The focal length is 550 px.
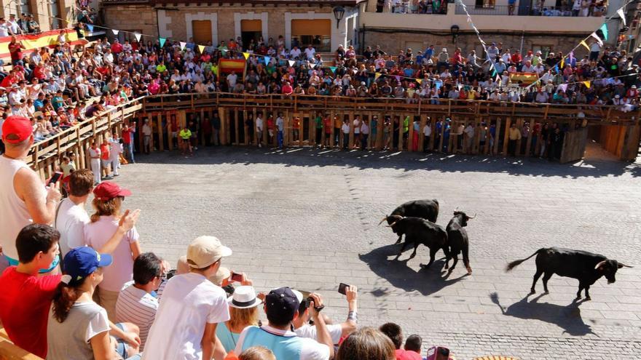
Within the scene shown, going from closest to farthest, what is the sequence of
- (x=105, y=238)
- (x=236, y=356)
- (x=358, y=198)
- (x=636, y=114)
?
(x=236, y=356), (x=105, y=238), (x=358, y=198), (x=636, y=114)

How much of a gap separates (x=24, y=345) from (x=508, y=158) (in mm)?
19019

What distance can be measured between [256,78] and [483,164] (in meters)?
9.64

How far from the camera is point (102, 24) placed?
26312 mm

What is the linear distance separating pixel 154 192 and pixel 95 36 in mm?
12970

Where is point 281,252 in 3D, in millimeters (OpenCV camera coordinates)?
(-864, 1615, 12242)

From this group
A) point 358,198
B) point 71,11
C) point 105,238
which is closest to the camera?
point 105,238

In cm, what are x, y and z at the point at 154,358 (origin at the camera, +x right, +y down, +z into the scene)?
(-116, 125, 387)

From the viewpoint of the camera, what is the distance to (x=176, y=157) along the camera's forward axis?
66.4 feet

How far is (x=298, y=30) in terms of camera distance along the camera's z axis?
1013 inches

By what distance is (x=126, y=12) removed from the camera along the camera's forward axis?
26.0 metres

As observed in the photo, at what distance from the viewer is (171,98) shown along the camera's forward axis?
71.4 feet

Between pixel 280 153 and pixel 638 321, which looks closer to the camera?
pixel 638 321

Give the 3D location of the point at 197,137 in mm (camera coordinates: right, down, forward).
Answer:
(-4936, -1728, 22203)

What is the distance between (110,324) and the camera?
4.59 m

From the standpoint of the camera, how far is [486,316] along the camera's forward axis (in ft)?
32.4

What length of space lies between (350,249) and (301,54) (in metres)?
13.9

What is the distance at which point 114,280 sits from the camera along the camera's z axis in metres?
5.78

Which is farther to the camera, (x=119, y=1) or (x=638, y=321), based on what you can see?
(x=119, y=1)

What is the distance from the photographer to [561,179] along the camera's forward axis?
1806 cm

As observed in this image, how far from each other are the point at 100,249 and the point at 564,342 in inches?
294

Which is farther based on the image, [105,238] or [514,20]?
[514,20]

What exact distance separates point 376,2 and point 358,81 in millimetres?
8131
